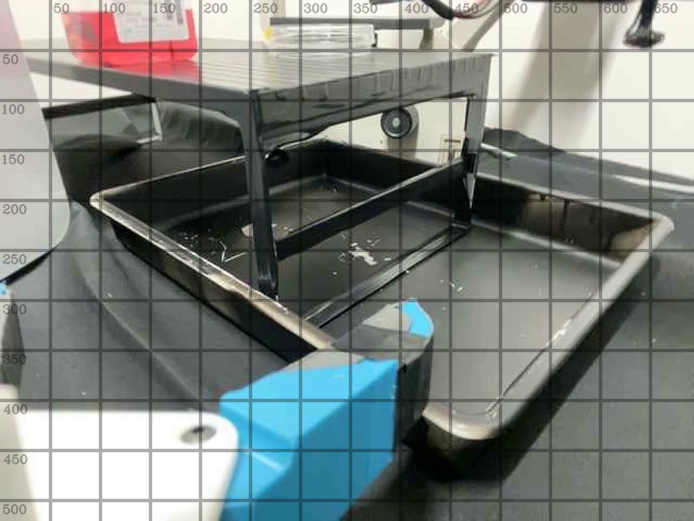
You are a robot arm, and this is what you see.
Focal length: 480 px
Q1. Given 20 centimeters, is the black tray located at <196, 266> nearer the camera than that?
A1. No.

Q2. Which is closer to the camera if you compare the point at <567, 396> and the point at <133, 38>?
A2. It's the point at <567, 396>.

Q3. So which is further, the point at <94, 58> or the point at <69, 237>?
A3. That's the point at <69, 237>.

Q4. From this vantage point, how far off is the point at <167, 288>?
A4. Its depth is about 35.9 centimeters.

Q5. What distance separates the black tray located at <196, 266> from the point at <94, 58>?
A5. roughly 16.5 centimeters

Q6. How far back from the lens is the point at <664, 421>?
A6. About 24.5 centimeters.

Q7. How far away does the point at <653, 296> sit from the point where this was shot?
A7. It's roughly 34.2 centimeters from the lens.

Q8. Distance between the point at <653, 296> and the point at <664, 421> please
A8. It comes to 12.5 centimeters.

